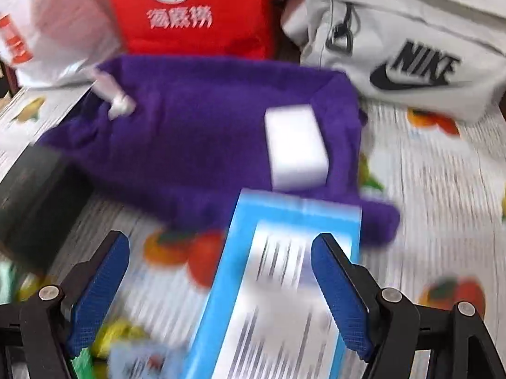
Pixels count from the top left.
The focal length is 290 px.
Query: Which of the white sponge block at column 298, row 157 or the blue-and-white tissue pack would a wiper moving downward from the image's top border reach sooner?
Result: the white sponge block
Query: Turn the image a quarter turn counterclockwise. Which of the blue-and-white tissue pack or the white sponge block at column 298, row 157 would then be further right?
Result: the blue-and-white tissue pack
